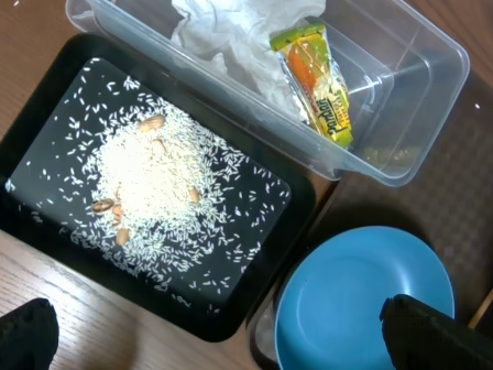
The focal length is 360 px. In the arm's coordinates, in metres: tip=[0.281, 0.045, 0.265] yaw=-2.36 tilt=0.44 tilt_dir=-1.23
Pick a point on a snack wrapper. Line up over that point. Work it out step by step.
Snack wrapper: pixel (300, 46)
Going straight down, the gripper lands at: (162, 208)
Offset right in the picture ~ 0.125 m
Offset up in the picture ~ 0.153 m
Picture right, in the arm's axes = (cos(yaw), sin(yaw)) = (cos(-2.36), sin(-2.36)) = (-0.710, -0.704)
Picture up, in the arm's axes = (-sin(yaw), cos(yaw)) = (0.704, -0.710)
Move = offset right * picture right + offset up * picture up = 0.125 * (-0.710, -0.704) + 0.153 * (0.704, -0.710) = (0.019, -0.197) m
Target = tip + move = (0.281, 0.045) + (0.019, -0.197) = (0.300, -0.152) m
Distance to move = sqrt(0.019**2 + (-0.197)**2) = 0.198 m
Lined up already (within 0.02 m)? 0.198 >= 0.02, so no
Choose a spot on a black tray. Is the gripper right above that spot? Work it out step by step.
Black tray: pixel (210, 325)
Going straight down, the gripper lands at: (162, 208)
Offset right in the picture ~ 0.049 m
Offset up in the picture ~ -0.122 m
Picture right, in the arm's axes = (cos(yaw), sin(yaw)) = (cos(-2.36), sin(-2.36)) = (-0.710, -0.704)
Picture up, in the arm's axes = (-sin(yaw), cos(yaw)) = (0.704, -0.710)
Move = offset right * picture right + offset up * picture up = 0.049 * (-0.710, -0.704) + (-0.122) * (0.704, -0.710) = (-0.121, 0.052) m
Target = tip + move = (0.281, 0.045) + (-0.121, 0.052) = (0.160, 0.097) m
Distance to move = sqrt((-0.121)**2 + 0.052**2) = 0.132 m
Lined up (within 0.02 m)? 0.132 >= 0.02, so no
